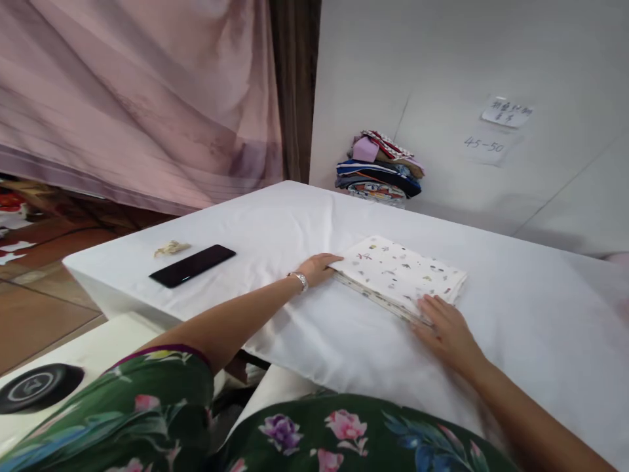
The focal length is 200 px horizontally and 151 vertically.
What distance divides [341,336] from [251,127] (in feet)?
5.194

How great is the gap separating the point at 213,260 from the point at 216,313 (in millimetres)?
294

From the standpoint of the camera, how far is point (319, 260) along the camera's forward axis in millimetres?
465

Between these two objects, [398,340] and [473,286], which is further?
[473,286]

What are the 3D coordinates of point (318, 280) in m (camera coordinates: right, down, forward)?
(0.014, 0.129, 0.449)

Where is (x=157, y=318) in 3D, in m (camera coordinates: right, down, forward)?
(-0.411, 0.296, 0.640)

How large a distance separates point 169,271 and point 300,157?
154.1 centimetres

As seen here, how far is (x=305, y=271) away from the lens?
1.451 feet

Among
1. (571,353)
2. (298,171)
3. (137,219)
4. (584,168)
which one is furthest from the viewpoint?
(298,171)

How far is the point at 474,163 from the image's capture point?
983 mm

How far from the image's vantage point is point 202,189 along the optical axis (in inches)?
45.64

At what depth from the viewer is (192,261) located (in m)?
0.541

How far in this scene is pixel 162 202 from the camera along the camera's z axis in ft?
3.266

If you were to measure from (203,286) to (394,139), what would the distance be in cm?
122.0

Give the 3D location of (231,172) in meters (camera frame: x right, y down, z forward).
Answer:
(-0.507, -0.543, 1.433)

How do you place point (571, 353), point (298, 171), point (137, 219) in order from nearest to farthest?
point (571, 353) → point (137, 219) → point (298, 171)

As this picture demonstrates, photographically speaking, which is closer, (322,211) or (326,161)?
(322,211)

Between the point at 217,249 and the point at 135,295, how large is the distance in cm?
18.1

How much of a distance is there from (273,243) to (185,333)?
375 millimetres

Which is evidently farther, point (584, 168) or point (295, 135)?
point (295, 135)

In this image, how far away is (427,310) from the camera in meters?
0.341

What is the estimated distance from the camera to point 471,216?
119.3 cm

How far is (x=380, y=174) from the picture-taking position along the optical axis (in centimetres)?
97.5
